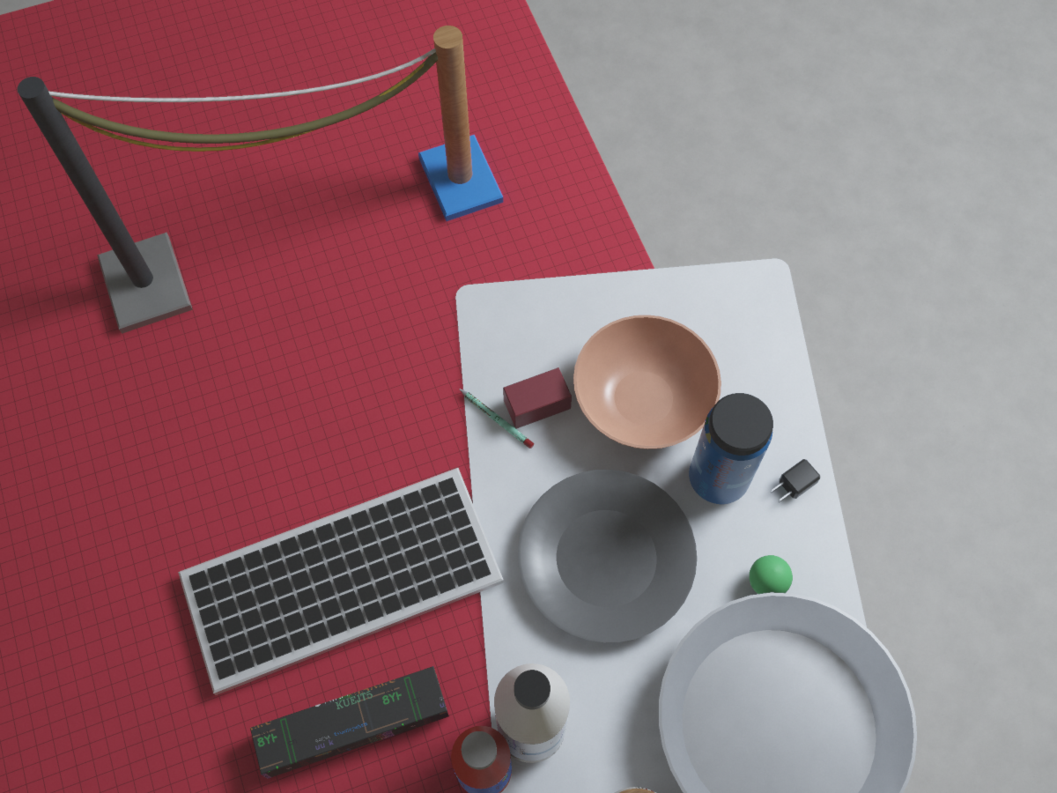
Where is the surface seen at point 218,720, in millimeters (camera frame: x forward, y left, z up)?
(1169, 300, -314)

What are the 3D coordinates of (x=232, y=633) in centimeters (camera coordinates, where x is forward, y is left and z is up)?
(118.5, 29.0, -23.2)

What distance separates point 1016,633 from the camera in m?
2.049

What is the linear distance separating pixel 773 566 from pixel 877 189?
1437 mm

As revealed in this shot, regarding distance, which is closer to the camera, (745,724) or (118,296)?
(745,724)

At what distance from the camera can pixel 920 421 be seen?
7.251 feet

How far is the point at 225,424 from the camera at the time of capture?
1297 millimetres

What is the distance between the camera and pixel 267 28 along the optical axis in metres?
1.518

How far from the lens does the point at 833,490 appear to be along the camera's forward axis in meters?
1.264

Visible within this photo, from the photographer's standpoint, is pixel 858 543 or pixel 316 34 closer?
pixel 316 34

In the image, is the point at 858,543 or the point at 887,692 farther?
the point at 858,543

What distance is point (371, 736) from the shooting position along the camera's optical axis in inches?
44.53

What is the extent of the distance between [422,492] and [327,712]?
239 mm

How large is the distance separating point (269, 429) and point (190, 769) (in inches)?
13.94

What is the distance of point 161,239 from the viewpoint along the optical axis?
54.11 inches

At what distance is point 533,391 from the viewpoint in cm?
127.1

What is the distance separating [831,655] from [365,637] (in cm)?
46.1
